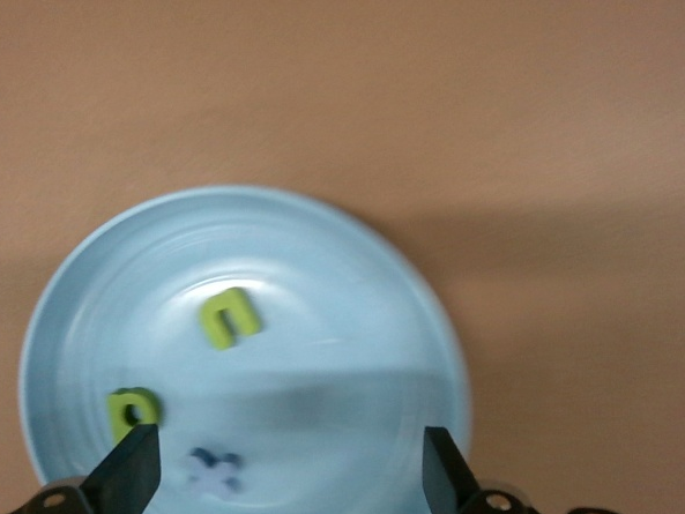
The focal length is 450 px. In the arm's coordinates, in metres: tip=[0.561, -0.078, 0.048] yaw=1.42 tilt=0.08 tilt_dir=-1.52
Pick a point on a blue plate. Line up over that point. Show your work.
Blue plate: pixel (321, 399)
Going straight down, the gripper lands at: (305, 401)
Error right in the image ≈ 0.008 m
Error up in the image ≈ 0.001 m
Image right, in the arm's axes = (cos(yaw), sin(yaw)) = (cos(1.42), sin(1.42)) = (0.150, 0.989)
Image up, in the arm's axes = (-sin(yaw), cos(yaw)) = (-0.989, 0.150)
Move = error right × image right + error up × image up = 0.008 × (0.150, 0.989) + 0.001 × (-0.989, 0.150) = (0.000, 0.008) m
Target = tip + move = (0.561, -0.078) + (0.000, 0.008) = (0.561, -0.070) m
Distance to move = √(0.000² + 0.008²) = 0.008 m
Already lined up (within 0.02 m)? 0.008 < 0.02, so yes
